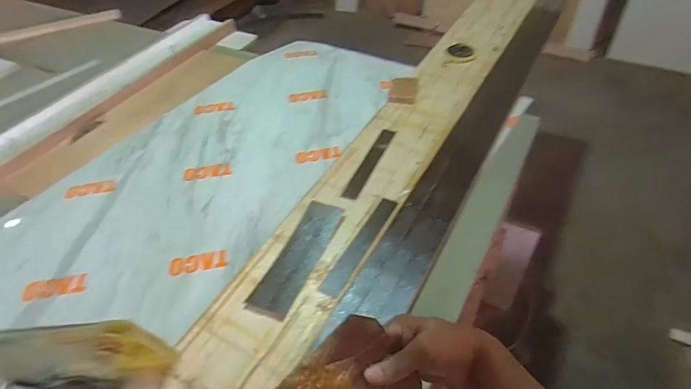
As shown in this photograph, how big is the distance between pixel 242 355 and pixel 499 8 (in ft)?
5.037

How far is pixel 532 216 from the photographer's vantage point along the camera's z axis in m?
1.968

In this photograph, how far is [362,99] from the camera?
1217mm

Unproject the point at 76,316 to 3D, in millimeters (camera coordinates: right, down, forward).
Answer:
(-487, 222, 769)

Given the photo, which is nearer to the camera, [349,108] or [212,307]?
[212,307]

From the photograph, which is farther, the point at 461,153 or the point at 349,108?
the point at 349,108

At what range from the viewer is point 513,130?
1.057 m

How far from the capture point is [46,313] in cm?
78.5

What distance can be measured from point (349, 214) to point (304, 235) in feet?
0.341

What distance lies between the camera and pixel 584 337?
1539 millimetres

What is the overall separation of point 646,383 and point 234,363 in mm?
1459

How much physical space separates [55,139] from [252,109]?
546mm

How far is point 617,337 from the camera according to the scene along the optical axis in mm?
1458

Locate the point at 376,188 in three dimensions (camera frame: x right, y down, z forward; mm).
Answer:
(69, -14, 927)

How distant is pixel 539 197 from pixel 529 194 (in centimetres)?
5.7

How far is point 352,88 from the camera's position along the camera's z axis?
4.167ft

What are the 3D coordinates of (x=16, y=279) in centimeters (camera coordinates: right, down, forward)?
(-64.9, 16.8, 84.0)

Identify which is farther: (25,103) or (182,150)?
(25,103)

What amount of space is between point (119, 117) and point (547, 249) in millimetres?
1773

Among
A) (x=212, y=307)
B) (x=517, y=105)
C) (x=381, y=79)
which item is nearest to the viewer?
(x=212, y=307)

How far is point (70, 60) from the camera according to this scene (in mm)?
1767

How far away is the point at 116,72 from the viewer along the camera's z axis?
4.579 feet

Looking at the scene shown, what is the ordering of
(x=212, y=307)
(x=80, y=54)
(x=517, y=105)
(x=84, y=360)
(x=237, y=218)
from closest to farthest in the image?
(x=84, y=360) → (x=212, y=307) → (x=237, y=218) → (x=517, y=105) → (x=80, y=54)
